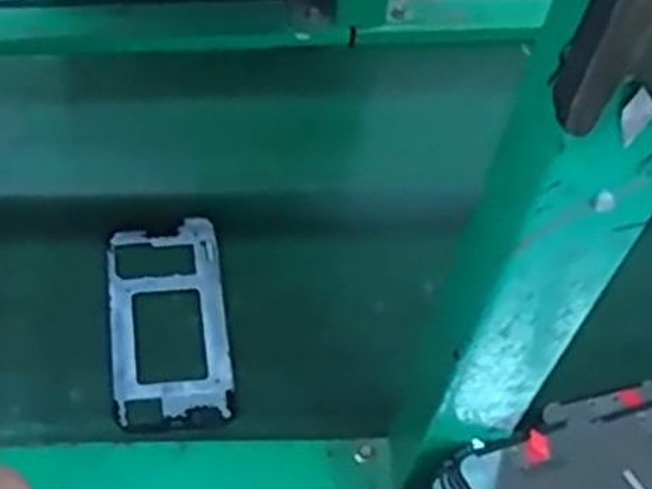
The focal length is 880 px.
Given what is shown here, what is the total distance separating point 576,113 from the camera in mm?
266

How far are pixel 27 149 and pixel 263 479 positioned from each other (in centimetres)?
32.5

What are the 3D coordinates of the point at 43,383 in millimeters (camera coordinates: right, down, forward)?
(-178, 87, 534)

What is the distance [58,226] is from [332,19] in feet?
0.937

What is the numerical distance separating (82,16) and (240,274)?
0.938 feet

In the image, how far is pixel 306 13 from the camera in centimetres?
75.0

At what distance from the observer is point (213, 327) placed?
57.2 cm

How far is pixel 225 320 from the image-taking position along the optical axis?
0.579m

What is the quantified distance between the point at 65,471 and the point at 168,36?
39.0 cm

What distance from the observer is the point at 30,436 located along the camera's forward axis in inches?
20.20

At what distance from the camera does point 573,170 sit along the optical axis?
28.5 centimetres

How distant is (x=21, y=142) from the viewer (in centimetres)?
65.8

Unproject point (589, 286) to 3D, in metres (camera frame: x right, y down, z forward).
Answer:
(0.091, 0.016, 0.333)

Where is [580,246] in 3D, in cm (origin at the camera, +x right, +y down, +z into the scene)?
(8.2, 0.2, 31.4)

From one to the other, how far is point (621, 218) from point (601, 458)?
178 mm

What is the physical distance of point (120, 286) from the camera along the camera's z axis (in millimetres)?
586

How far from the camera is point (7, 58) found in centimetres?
68.7

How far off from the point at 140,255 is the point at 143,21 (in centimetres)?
23.9
